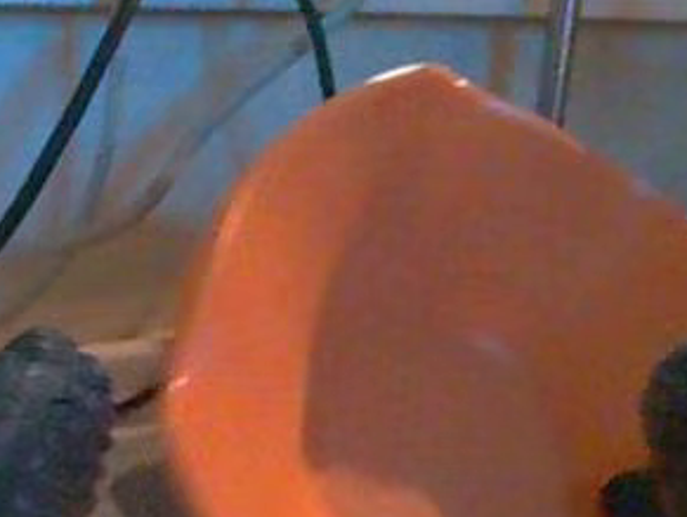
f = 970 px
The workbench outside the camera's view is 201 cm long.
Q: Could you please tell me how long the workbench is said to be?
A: 201 cm
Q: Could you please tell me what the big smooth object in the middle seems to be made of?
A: Shiny plastic, it seems.
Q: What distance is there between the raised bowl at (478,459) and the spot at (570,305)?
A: Roughly 57 millimetres in a straight line.
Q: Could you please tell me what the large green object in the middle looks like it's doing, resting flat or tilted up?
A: It's tilted up, but it's orange, not green.
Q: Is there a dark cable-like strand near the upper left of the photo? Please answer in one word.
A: Yes
